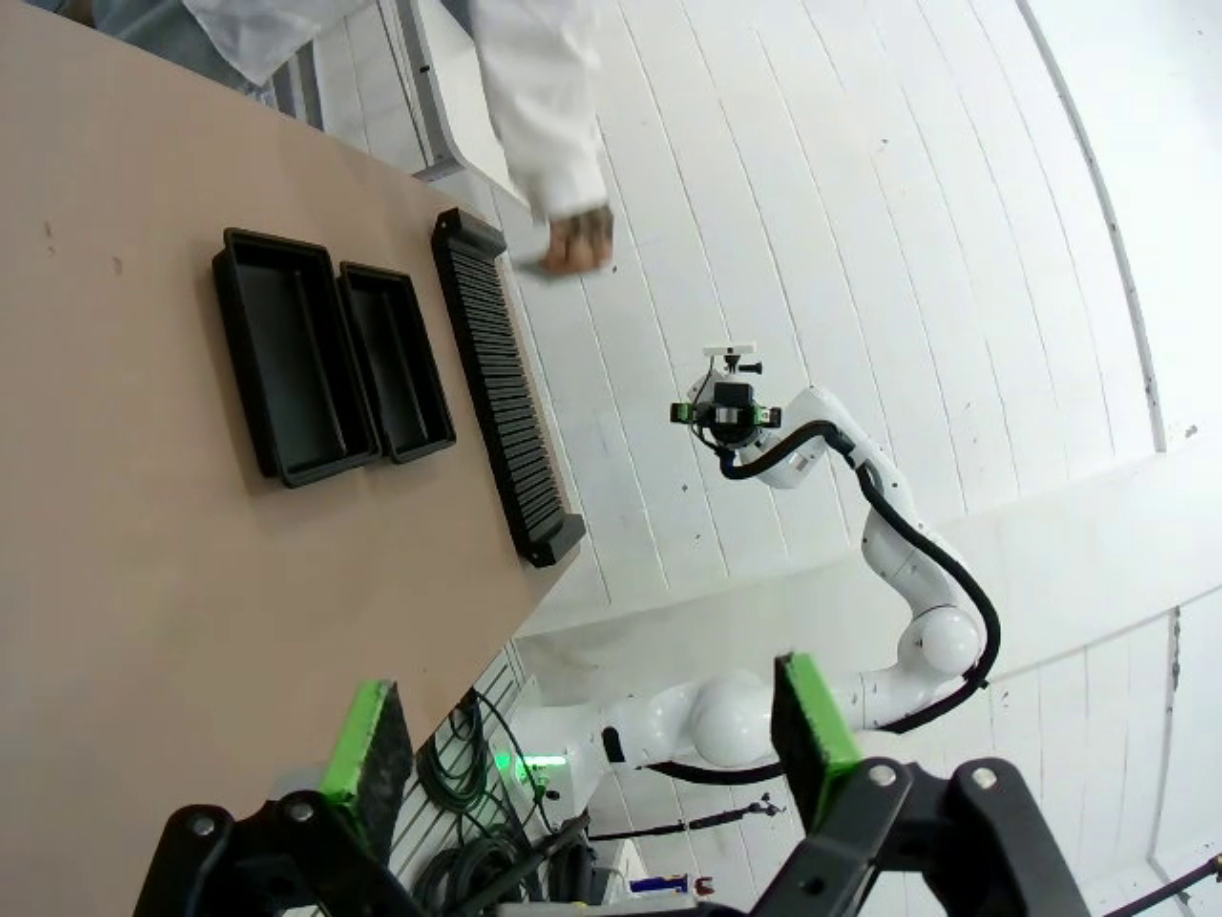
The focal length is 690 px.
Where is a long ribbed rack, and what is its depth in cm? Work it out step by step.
Location: (501, 383)
Endpoints: (456, 209), (555, 562)
Size in pixels = sqrt((555 - 456)^2 + (562 - 209)^2) = 367 px
True size ≈ 47.9 cm
Distance from the camera = focal length * true size / size in pixels = 690 * 47.9 / 367 = 90.1 cm
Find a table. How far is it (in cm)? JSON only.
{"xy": [115, 575], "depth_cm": 29.7}
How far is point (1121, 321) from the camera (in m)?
1.68
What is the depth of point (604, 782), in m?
2.25
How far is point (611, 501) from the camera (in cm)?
210.7
